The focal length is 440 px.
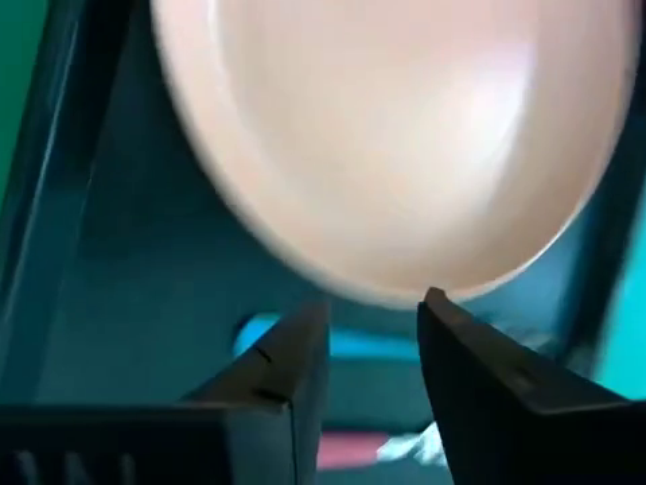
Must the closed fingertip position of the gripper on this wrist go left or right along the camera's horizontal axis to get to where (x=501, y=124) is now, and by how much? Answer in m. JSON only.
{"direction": "right", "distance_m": 0.088}

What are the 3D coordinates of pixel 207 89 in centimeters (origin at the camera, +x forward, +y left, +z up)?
(17.1, 4.4, 5.9)

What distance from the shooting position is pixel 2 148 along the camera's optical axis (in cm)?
15.4

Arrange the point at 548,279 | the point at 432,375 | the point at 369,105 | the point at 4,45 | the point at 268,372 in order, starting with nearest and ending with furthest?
1. the point at 268,372
2. the point at 432,375
3. the point at 4,45
4. the point at 369,105
5. the point at 548,279

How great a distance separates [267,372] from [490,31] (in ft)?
0.786

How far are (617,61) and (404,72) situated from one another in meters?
0.125

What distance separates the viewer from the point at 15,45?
0.151m

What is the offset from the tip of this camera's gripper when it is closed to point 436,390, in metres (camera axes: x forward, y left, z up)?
(-0.019, -0.008, -0.012)

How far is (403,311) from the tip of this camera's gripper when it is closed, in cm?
13.5

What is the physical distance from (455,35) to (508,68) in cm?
4.1

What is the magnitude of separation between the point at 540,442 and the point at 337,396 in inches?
7.45

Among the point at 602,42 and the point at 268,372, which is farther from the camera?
the point at 602,42

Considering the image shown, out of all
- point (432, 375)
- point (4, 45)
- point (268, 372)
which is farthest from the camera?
point (4, 45)

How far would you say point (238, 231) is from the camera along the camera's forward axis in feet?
0.653

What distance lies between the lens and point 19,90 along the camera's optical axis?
15.4 cm

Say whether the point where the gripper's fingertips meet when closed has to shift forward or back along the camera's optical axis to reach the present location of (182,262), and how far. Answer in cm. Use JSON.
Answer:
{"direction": "forward", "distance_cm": 8.3}

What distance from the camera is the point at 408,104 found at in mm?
223

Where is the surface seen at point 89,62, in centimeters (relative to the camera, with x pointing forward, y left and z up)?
(15.8, 8.2, 6.3)

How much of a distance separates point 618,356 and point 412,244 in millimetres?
244

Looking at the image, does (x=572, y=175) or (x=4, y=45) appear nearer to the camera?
(x=4, y=45)

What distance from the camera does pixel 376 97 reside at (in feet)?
0.708

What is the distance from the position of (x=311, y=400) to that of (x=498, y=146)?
21.8 cm

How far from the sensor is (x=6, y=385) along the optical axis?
157 mm

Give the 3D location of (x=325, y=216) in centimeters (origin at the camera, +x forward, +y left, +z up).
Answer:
(20.4, -0.1, 1.2)

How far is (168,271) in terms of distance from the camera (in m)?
0.190

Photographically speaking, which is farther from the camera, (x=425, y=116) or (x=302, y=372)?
(x=425, y=116)

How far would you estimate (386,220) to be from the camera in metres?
0.222
